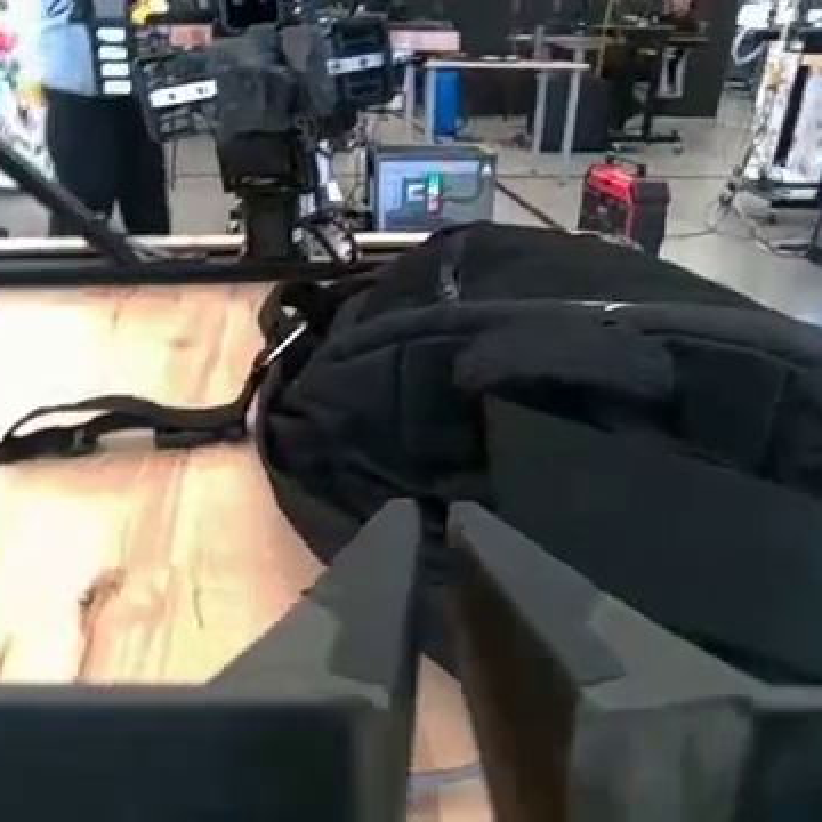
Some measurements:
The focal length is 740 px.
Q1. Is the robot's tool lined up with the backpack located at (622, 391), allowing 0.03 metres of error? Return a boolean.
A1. False

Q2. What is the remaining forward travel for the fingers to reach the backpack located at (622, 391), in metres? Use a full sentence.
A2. The approach-axis offset between the TCP and the backpack located at (622, 391) is 0.116 metres.

